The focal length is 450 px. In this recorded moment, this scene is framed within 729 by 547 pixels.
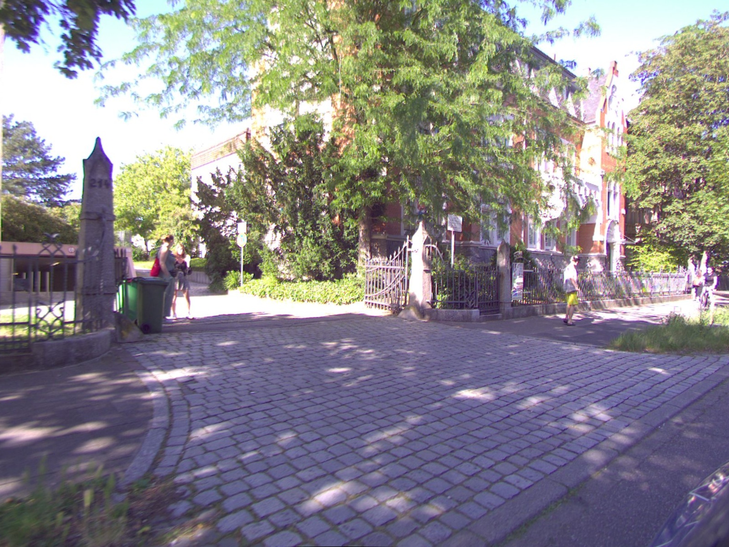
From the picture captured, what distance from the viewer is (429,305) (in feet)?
38.4

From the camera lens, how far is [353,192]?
1404 cm

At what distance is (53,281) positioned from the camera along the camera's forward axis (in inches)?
207

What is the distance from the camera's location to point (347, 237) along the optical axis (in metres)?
15.7

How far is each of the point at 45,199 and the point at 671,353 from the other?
49708 mm

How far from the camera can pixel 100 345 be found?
5.81 m

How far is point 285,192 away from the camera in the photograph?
15.5 metres

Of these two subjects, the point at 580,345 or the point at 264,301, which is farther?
the point at 264,301

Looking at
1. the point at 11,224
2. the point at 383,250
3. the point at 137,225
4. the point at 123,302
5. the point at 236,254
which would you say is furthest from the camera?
the point at 137,225

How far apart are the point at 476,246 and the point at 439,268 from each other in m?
9.05

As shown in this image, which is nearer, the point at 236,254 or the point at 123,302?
the point at 123,302

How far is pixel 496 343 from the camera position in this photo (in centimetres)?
826

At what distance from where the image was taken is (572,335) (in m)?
9.91

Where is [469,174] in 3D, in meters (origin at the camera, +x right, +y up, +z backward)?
(3.03, 2.78, -13.37)

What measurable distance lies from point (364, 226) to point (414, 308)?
14.8 feet

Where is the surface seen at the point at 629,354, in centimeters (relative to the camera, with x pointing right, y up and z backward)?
(448, -132, -796)

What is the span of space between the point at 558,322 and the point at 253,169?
10.4 meters

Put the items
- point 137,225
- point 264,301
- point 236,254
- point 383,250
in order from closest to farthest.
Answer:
point 264,301
point 383,250
point 236,254
point 137,225

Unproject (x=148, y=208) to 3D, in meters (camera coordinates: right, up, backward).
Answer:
(-23.41, 6.77, -47.75)

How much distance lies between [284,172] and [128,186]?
39281 millimetres

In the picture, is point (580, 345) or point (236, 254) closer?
point (580, 345)

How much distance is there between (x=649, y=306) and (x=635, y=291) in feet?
12.9

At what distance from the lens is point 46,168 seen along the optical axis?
38809 millimetres
